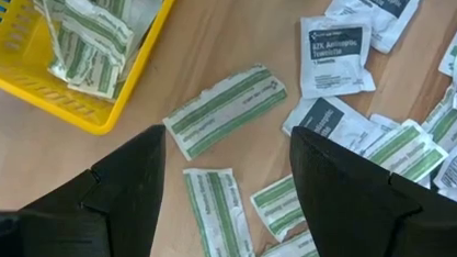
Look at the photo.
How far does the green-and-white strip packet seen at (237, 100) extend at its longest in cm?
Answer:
8.1 centimeters
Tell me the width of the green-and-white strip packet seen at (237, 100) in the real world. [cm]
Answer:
3.3 centimeters
